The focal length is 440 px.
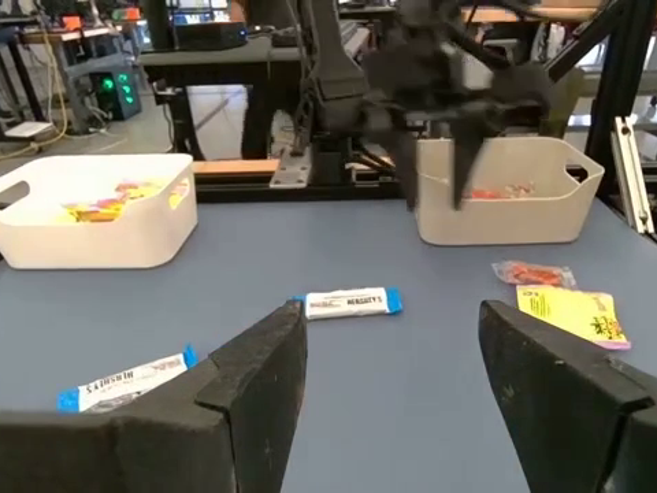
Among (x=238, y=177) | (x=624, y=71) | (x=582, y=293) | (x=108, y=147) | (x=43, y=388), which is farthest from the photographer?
(x=108, y=147)

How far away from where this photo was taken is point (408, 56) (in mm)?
309

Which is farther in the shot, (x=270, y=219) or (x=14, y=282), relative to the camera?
(x=270, y=219)

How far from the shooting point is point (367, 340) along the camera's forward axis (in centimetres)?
35.6

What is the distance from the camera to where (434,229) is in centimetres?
47.0

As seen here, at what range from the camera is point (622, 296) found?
381 mm

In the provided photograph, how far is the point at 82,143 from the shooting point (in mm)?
3714

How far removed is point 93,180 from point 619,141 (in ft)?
2.104

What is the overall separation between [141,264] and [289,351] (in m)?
0.426

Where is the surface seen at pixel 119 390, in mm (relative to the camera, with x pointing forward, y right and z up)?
(308, -141, -98)

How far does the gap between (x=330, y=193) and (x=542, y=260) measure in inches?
11.03

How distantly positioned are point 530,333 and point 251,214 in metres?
0.517

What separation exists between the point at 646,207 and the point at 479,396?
1.188 feet

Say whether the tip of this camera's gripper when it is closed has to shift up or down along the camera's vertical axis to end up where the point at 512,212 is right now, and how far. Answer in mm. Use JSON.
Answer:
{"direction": "up", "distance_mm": 55}

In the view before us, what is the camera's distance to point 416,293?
0.407 meters

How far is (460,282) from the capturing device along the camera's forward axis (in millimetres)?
418

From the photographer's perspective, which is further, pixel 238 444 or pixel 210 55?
pixel 210 55

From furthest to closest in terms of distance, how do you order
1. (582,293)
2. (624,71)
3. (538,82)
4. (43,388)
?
1. (624,71)
2. (582,293)
3. (43,388)
4. (538,82)

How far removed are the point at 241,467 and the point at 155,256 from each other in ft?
1.441

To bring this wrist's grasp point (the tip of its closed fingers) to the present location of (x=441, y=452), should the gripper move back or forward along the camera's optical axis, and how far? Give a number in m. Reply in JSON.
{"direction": "forward", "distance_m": 0.153}

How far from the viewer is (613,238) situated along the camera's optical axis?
470 mm

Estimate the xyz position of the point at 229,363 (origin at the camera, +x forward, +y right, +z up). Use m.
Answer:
(0.073, -0.016, -0.019)

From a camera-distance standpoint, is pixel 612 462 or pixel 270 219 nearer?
pixel 612 462

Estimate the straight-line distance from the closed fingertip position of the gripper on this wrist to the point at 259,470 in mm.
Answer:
49

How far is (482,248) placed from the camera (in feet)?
1.541

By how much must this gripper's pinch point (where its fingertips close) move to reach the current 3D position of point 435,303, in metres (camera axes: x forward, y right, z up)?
(0.284, 0.080, -0.031)

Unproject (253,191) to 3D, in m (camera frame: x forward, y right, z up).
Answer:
(0.604, -0.099, 0.074)
